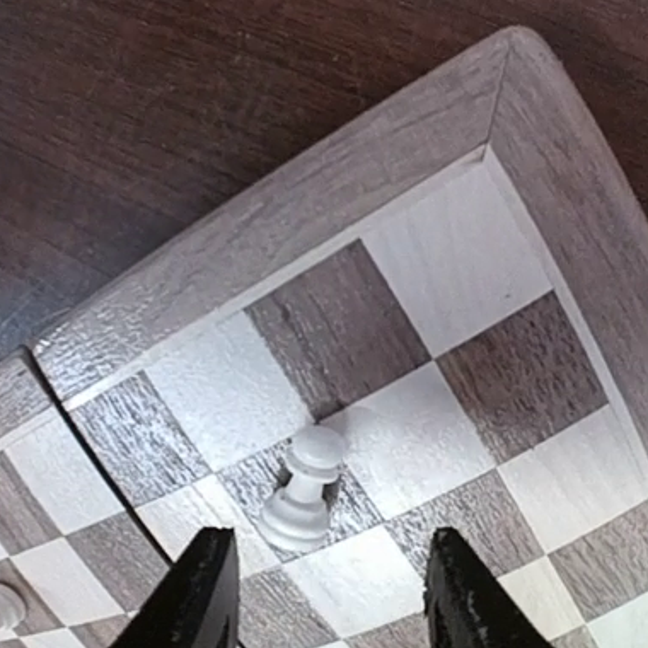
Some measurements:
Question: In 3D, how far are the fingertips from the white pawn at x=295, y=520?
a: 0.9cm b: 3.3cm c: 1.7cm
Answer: b

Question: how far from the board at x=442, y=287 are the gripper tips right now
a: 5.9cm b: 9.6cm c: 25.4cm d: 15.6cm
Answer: a

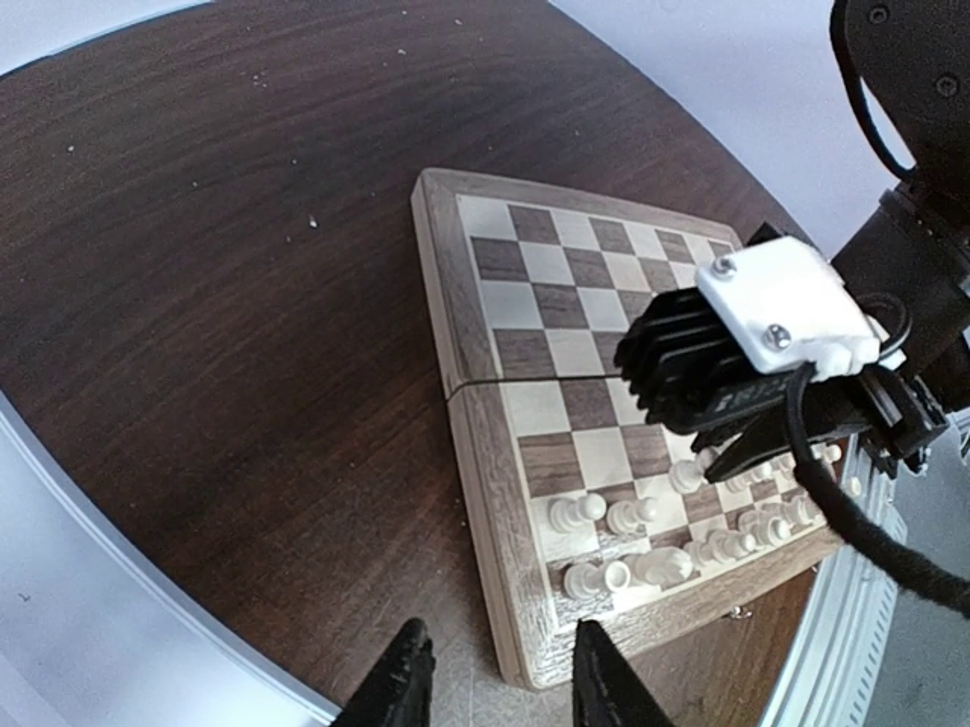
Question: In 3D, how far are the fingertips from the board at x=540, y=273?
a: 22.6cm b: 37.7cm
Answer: a

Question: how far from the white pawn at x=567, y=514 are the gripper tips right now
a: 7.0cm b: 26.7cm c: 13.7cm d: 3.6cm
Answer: c

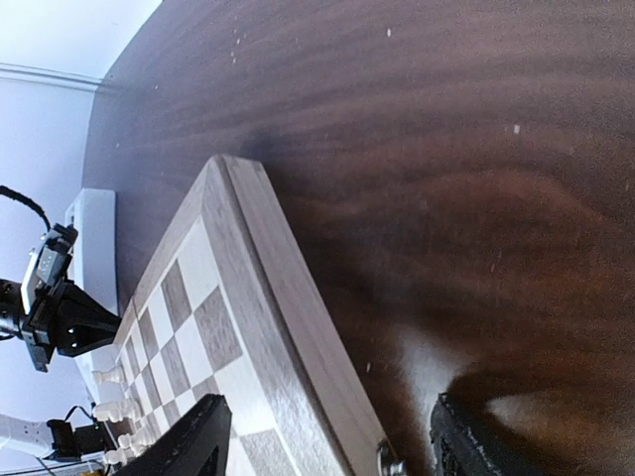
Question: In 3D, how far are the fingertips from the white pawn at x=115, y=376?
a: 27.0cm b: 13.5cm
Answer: a

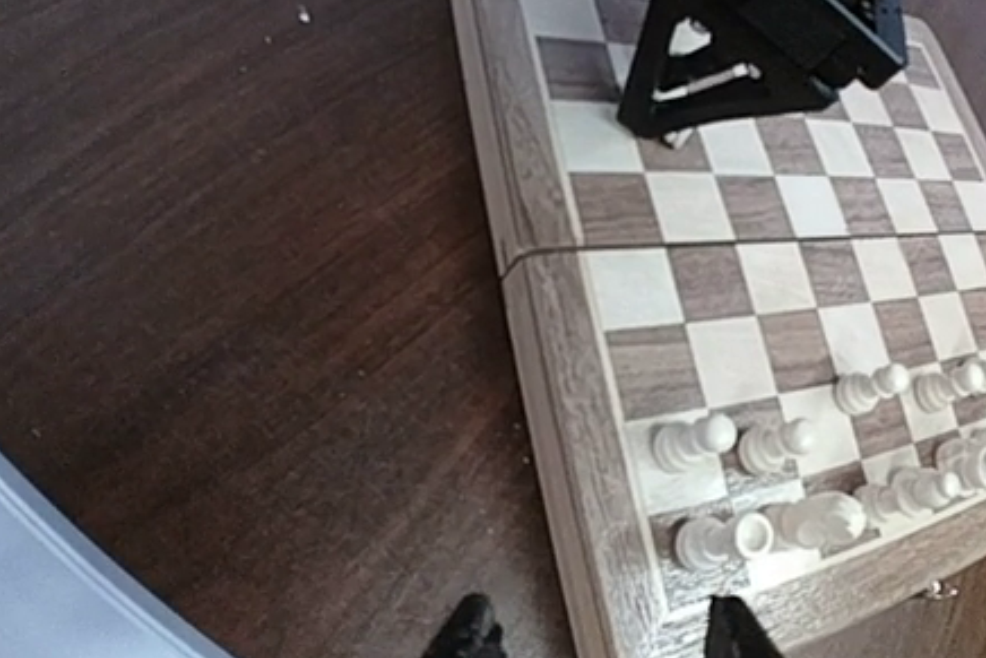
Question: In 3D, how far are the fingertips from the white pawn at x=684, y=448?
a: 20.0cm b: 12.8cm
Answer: b

